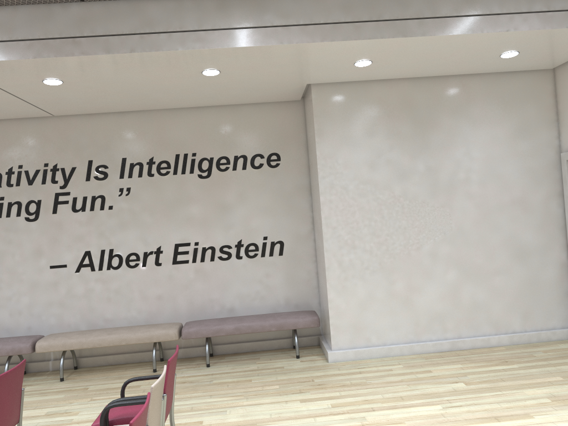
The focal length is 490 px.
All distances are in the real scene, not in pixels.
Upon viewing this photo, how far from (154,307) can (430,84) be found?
15.7 feet

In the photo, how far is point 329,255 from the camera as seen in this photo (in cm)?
622

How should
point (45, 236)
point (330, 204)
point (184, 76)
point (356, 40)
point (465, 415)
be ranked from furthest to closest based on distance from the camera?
point (45, 236) → point (330, 204) → point (184, 76) → point (356, 40) → point (465, 415)

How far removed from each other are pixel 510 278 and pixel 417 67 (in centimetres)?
295

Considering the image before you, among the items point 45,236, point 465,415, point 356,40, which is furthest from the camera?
point 45,236

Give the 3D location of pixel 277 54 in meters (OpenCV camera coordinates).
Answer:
(-0.06, -1.59, 4.94)

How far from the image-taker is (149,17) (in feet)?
15.0

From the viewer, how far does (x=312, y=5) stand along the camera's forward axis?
4.68 metres

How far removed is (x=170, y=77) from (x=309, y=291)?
11.4ft

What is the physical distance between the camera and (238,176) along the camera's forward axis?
7.01m

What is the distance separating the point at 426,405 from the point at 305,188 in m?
3.42

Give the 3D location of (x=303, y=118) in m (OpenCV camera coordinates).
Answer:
(0.27, -1.36, 7.06)

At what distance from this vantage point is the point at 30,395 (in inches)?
228

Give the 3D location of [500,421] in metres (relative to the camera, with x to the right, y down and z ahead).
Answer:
(1.84, 1.77, 4.17)

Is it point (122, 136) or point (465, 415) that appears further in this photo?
point (122, 136)

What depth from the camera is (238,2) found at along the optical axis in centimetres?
464

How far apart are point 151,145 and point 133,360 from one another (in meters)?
3.02

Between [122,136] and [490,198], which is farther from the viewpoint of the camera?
[122,136]

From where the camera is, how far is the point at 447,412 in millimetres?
4425

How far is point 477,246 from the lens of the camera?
6.34 m

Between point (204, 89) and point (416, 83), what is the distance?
2.69 m

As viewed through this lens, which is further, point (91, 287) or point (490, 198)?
point (91, 287)

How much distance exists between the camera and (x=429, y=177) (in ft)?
20.7
